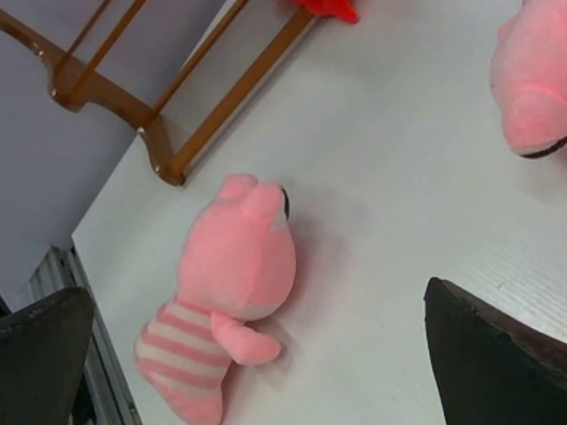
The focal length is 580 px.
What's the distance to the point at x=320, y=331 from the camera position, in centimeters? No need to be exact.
Approximately 43 cm.
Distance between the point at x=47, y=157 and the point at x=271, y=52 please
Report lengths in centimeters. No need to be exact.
Looks like 42 cm.
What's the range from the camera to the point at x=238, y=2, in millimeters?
Roughly 780 mm.
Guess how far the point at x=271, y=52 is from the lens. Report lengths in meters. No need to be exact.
Its depth is about 0.64 m.
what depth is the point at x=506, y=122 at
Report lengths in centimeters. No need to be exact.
31 cm.
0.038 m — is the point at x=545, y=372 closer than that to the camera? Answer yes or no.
No
